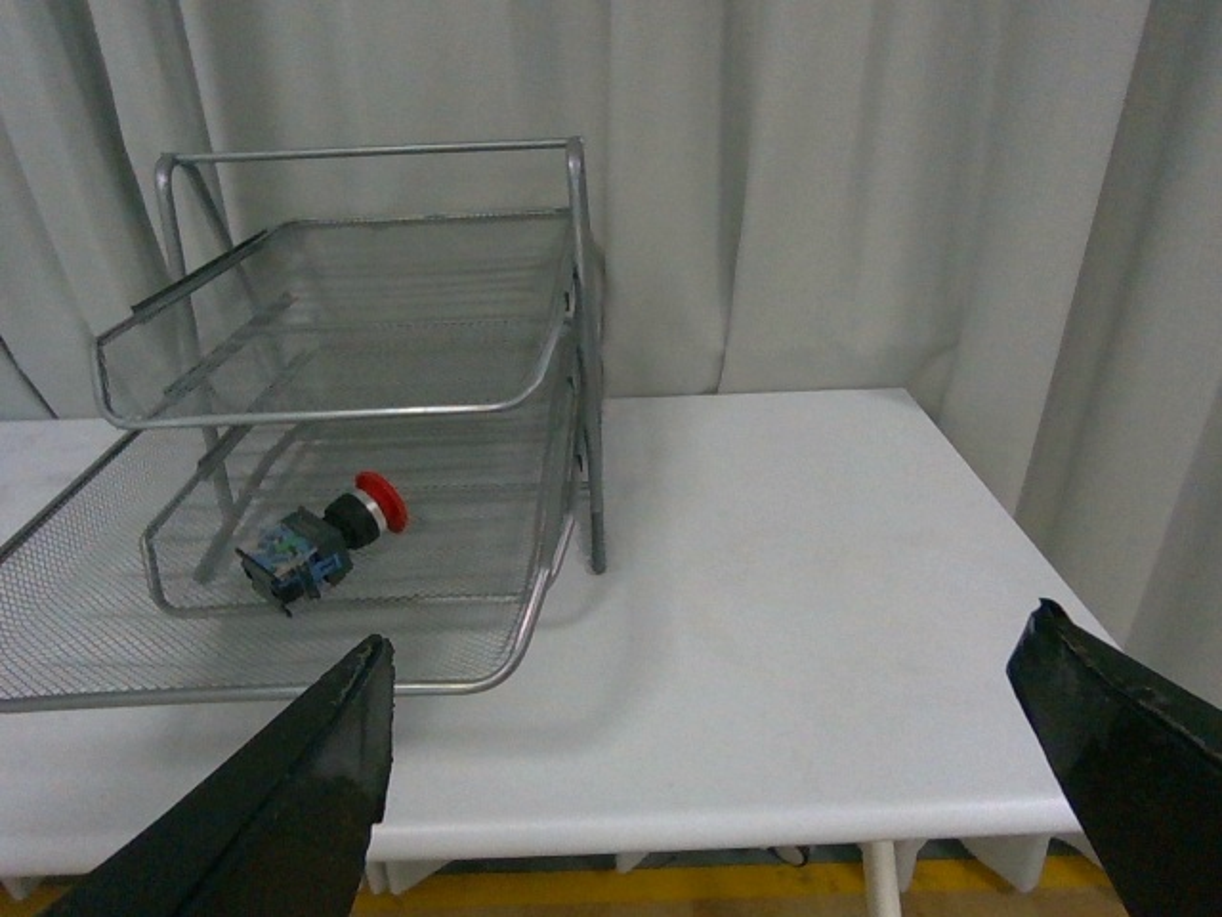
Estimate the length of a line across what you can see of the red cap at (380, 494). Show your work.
Physical size ≈ 3.6 cm
Opposite edges: (363, 472), (405, 526)
Size in pixels = √((405 - 363)² + (526 - 472)²) = 68 px
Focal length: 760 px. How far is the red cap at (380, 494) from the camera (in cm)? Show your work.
Depth = focal length × physical size / size in pixels = 760 × 3.6 / 68 = 40.2 cm
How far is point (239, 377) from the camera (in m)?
0.579
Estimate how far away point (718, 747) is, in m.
0.401
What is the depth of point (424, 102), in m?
0.605
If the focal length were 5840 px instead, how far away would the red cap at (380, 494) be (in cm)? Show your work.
Depth = focal length × physical size / size in pixels = 5840 × 3.6 / 68 = 309.2 cm
